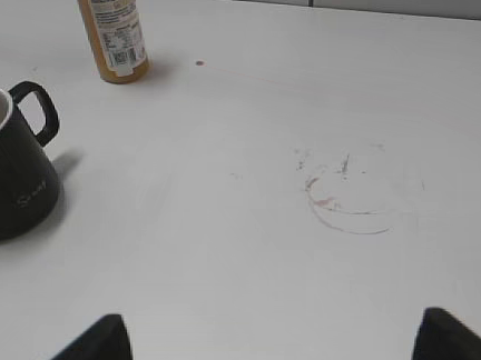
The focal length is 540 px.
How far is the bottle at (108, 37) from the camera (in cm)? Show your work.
True span: about 4.7 cm
Edge pixels: (90, 41), (140, 31)
Span in the image = sqrt((140 - 90)^2 + (41 - 31)^2) = 51 px
Distance from the camera = focal length * true span / span in the image = 540 * 4.7 / 51 = 49.8 cm
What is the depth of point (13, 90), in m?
0.426
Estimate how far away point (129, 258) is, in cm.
40.4
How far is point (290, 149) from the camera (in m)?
0.478
